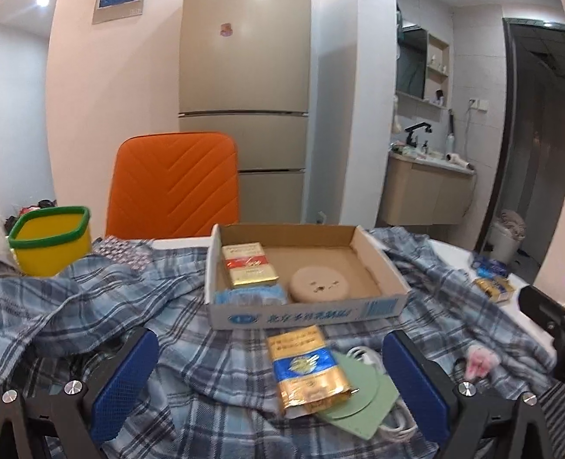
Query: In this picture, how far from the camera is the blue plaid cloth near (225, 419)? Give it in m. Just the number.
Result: 0.175
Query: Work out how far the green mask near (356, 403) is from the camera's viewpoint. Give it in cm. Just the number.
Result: 17.6
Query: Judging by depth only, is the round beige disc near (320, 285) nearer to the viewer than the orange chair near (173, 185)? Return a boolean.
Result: True
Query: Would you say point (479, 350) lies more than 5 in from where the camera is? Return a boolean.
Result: True
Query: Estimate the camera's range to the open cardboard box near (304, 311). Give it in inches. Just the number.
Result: 10.8
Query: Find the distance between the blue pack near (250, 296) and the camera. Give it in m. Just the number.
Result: 0.278
